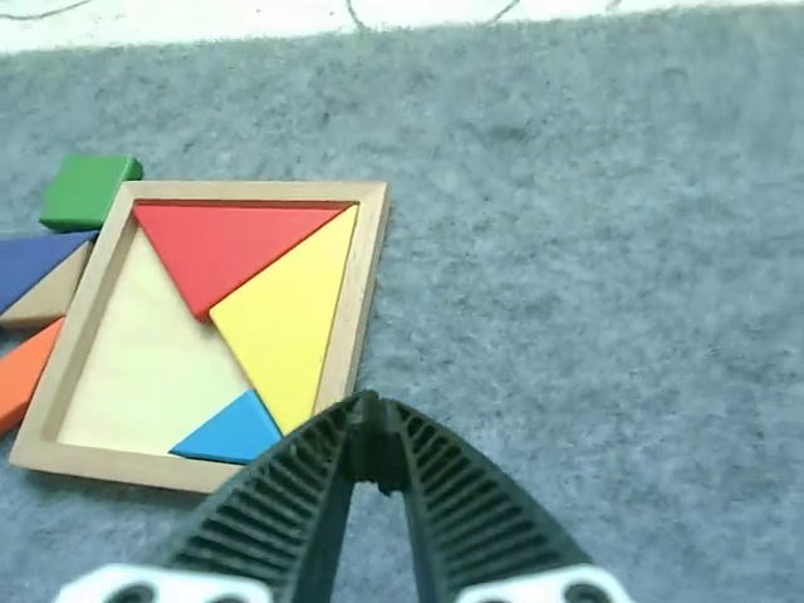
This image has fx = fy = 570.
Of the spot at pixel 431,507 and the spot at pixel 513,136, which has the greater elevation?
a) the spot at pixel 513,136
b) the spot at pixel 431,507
b)
